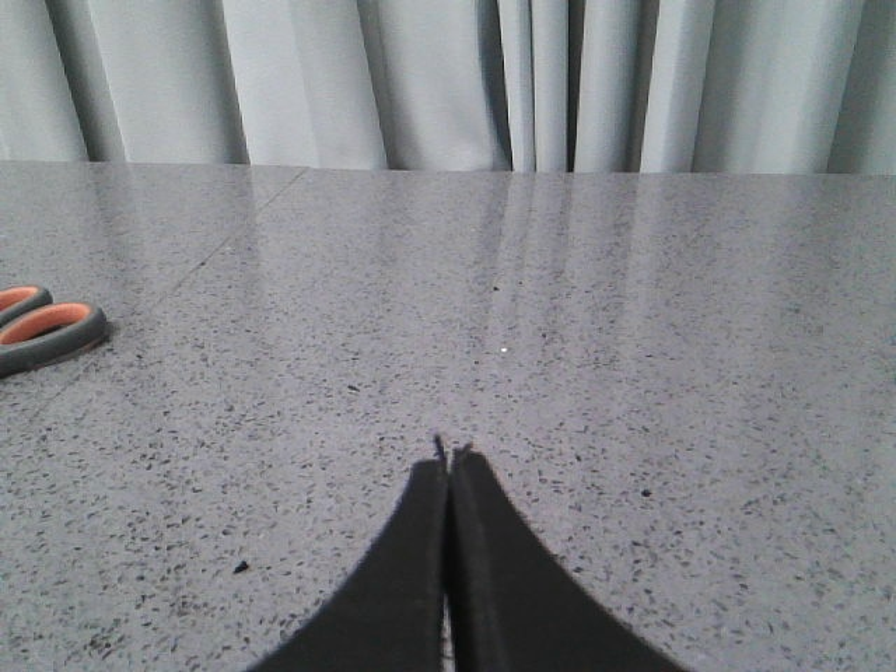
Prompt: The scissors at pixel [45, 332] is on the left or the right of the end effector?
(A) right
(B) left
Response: B

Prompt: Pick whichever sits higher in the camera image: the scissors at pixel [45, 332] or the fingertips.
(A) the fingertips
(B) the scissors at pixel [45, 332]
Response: B

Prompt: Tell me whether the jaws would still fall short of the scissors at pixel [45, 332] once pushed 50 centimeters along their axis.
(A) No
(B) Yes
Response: A

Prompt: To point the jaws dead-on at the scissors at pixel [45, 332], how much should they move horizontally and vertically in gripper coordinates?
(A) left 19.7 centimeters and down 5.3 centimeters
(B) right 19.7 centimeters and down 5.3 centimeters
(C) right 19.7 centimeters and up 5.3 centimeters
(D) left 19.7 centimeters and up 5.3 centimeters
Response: A

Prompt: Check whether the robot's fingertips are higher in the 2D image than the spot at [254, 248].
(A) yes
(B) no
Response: B

